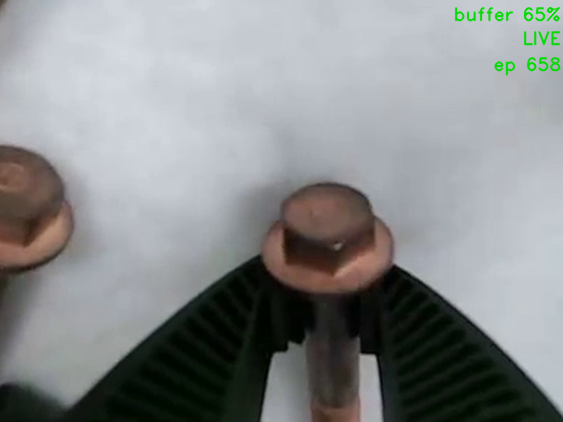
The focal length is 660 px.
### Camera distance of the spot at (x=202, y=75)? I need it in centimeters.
Maybe 10.2 cm.

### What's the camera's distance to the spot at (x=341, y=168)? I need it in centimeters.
Close to 11.1 cm.

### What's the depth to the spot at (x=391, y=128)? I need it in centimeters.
Roughly 10.6 cm from the viewpoint.

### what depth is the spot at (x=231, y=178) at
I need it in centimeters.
Depth: 11.2 cm.

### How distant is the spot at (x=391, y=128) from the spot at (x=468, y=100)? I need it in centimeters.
It's about 1.3 cm.

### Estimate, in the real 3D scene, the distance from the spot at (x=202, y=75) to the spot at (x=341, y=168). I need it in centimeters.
That's roughly 2.7 cm.

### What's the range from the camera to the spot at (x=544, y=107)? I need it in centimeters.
10.2 cm or so.

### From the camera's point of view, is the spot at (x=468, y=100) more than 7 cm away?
yep

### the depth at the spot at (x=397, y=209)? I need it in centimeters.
I'd estimate 11.5 cm.

